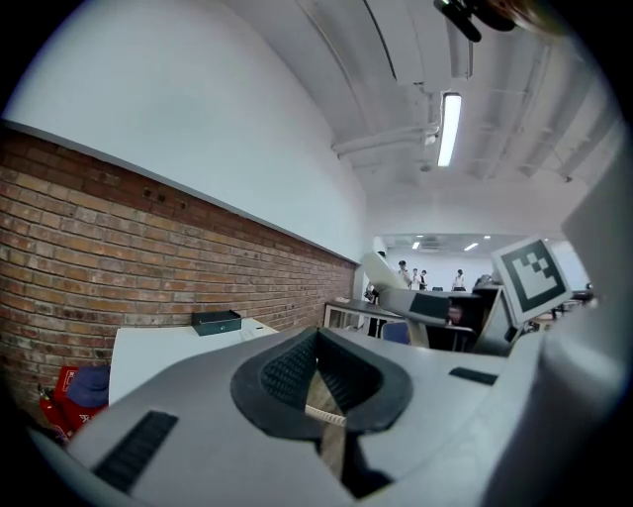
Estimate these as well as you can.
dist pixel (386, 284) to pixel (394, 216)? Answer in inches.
137.2 inches.
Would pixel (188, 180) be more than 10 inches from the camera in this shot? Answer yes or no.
Yes.
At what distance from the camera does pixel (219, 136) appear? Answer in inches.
23.5 inches.
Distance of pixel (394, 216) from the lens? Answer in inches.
122.2 inches.
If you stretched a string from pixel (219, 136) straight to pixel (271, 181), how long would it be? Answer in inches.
17.4 inches.
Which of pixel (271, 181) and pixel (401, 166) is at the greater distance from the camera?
Pixel (401, 166).
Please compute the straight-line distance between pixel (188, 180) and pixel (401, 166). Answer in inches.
124.7 inches.
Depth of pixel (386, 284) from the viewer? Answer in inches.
6.6 inches.
